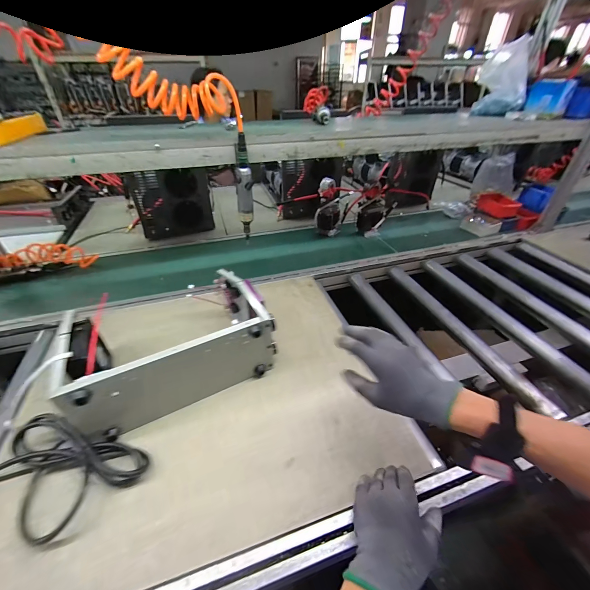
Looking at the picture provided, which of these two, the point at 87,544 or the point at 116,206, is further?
the point at 116,206

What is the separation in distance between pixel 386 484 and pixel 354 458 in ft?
0.27

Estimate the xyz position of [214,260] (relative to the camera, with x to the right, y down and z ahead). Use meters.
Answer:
(-0.303, -0.131, 1.064)

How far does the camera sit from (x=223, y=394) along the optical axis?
21.39 inches

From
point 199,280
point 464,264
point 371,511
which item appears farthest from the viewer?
point 464,264

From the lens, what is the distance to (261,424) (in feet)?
1.69

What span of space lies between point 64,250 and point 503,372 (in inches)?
53.27

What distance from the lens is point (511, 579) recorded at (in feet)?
2.83

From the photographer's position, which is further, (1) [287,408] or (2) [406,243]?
(2) [406,243]

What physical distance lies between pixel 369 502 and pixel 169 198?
3.700 ft

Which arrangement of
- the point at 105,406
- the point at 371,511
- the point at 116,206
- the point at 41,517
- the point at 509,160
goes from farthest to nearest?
the point at 116,206 > the point at 509,160 > the point at 105,406 > the point at 41,517 > the point at 371,511

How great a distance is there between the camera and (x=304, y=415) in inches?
21.07

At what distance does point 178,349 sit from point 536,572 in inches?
47.66

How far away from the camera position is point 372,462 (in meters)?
0.48

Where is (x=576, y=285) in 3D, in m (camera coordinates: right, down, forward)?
(1.168, -0.041, 1.166)

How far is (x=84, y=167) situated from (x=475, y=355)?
3.349 ft

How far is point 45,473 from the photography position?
17.91 inches

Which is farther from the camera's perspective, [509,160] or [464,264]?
[509,160]

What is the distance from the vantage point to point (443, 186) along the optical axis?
1.51 meters

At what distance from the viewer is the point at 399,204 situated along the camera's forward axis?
1.38 m

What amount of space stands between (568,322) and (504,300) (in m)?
0.22

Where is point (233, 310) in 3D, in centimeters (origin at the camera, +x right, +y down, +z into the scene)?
(-15.7, 3.9, 71.6)

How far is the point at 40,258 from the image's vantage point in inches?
36.87
